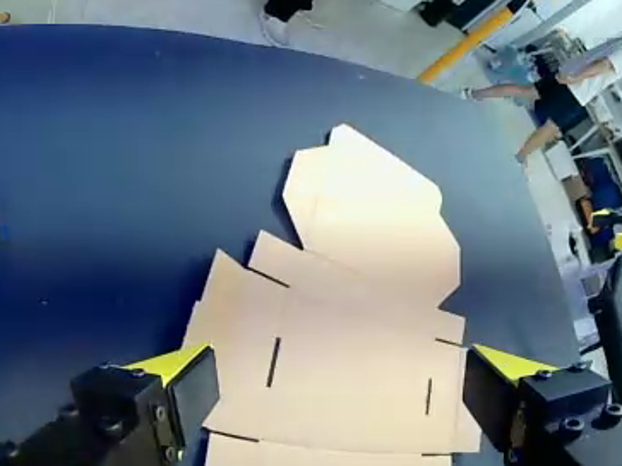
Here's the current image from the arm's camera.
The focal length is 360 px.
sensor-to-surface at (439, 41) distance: 279 cm.
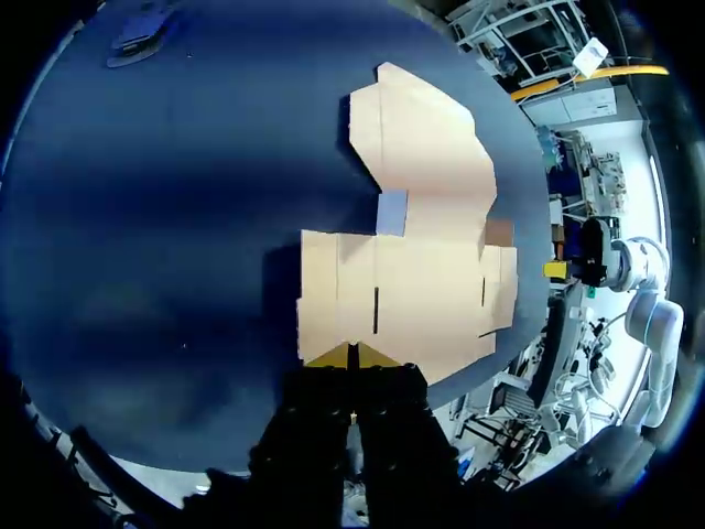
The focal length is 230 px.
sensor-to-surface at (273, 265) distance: 16 cm.
